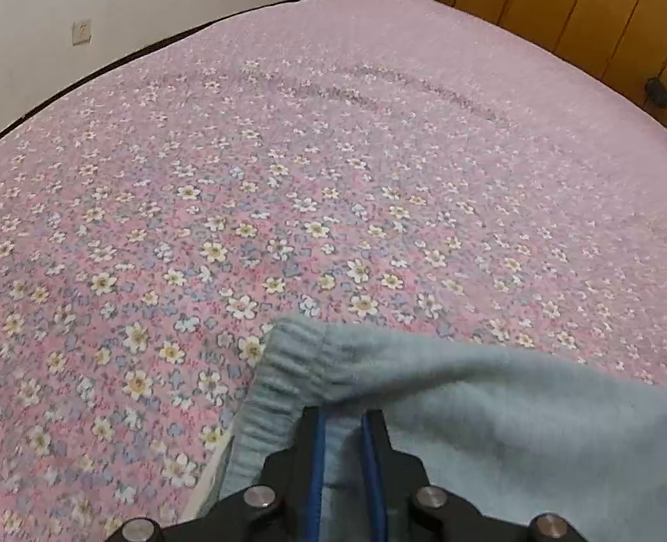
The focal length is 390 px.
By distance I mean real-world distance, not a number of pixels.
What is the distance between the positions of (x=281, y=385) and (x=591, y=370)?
0.144 m

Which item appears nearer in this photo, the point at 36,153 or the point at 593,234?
the point at 36,153

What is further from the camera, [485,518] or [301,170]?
[301,170]

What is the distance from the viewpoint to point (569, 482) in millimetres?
121

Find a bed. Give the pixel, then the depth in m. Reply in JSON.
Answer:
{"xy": [352, 172], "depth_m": 0.218}

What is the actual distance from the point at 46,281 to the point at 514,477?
204 mm

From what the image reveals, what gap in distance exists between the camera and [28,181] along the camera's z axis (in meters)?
0.170

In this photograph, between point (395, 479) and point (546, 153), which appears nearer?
point (395, 479)

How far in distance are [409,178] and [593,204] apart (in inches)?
7.44

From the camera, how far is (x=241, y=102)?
9.88 inches

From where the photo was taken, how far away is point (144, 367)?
0.404 ft

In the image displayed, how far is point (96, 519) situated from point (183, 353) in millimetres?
67

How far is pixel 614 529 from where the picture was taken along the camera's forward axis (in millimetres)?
110

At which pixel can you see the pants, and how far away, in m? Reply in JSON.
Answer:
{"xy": [512, 427], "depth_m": 0.130}

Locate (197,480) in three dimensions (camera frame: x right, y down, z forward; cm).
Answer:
(-4.3, 6.4, 10.4)

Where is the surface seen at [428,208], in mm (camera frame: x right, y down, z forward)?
(52, -35, 211)

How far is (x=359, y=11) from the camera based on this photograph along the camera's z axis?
1.813 ft

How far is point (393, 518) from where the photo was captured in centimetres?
6.9

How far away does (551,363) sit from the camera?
14.9 cm
